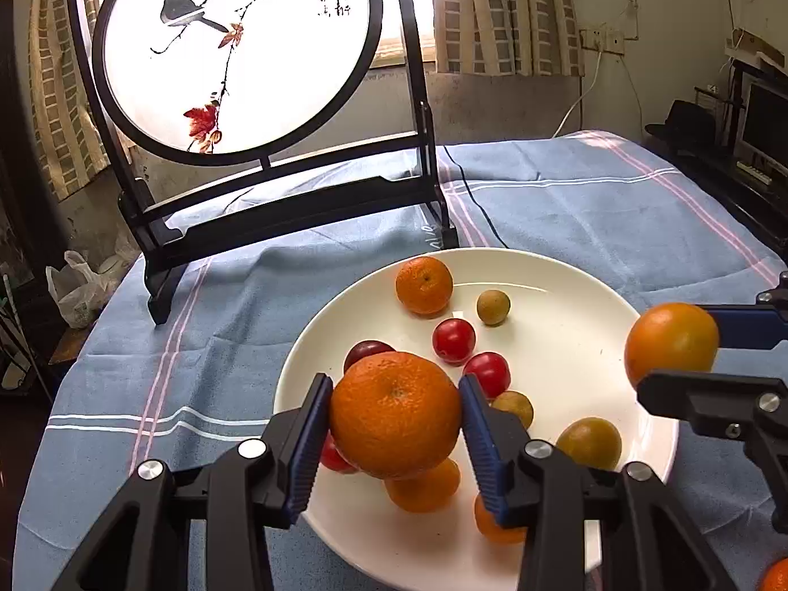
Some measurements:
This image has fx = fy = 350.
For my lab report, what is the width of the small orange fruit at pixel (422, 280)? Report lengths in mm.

44

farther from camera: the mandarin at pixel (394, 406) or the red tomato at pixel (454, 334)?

red tomato

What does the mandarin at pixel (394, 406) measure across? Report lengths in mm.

41

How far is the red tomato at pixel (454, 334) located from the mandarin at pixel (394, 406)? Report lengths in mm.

136

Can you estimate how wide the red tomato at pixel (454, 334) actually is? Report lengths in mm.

29

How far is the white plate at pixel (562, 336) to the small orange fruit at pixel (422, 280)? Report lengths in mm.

115

